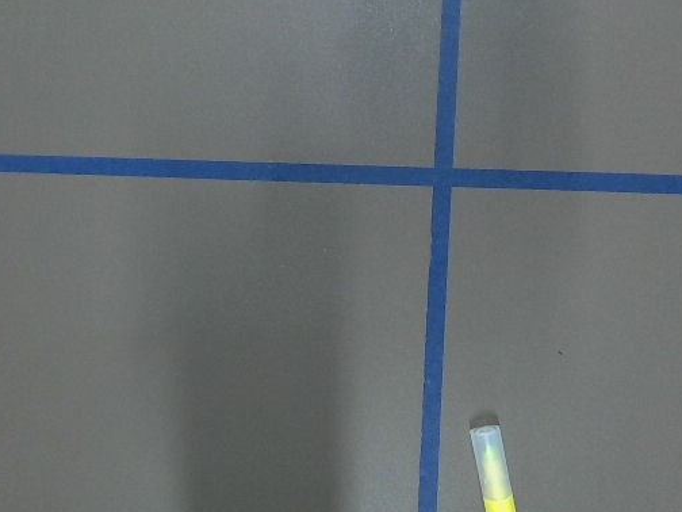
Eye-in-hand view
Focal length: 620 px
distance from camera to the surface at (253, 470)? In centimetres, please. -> I'd estimate 34.2 centimetres.
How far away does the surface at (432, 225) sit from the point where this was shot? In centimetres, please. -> The surface at (432, 225) sits about 33.6 centimetres away.
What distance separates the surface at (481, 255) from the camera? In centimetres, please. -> 33.4 centimetres from the camera.
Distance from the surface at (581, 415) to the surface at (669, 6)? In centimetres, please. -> It's about 22.1 centimetres.
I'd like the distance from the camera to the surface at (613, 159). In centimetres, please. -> Maybe 32.9 centimetres.
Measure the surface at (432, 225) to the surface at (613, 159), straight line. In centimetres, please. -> Around 10.1 centimetres.
